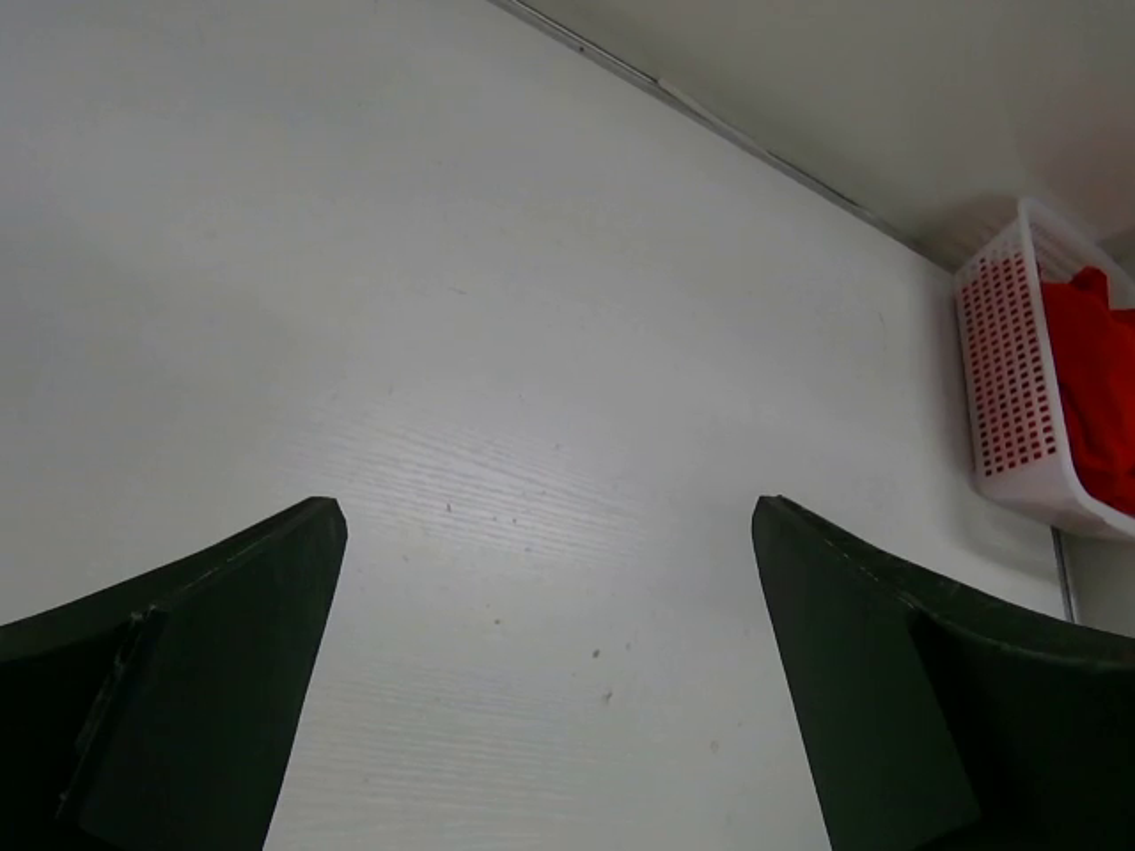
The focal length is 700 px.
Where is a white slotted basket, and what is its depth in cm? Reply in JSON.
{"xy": [1022, 456], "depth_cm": 64.7}
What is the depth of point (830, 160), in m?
0.725
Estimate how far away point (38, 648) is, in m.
0.071
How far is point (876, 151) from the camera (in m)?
0.709
